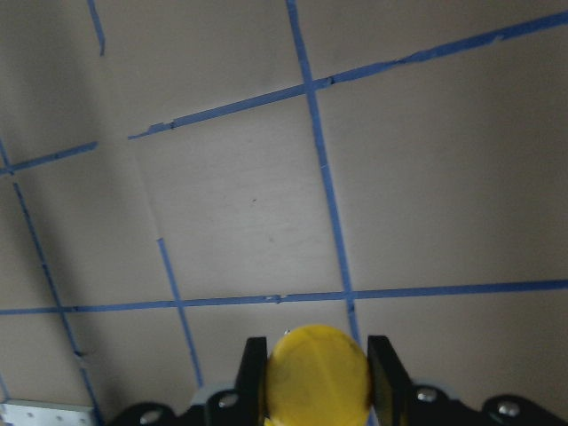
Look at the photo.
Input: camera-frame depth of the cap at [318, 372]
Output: 139 millimetres
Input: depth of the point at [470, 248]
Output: 423 millimetres
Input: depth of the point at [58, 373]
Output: 734 millimetres
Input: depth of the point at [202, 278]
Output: 557 millimetres
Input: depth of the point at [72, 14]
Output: 510 millimetres
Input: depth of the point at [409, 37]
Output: 387 millimetres
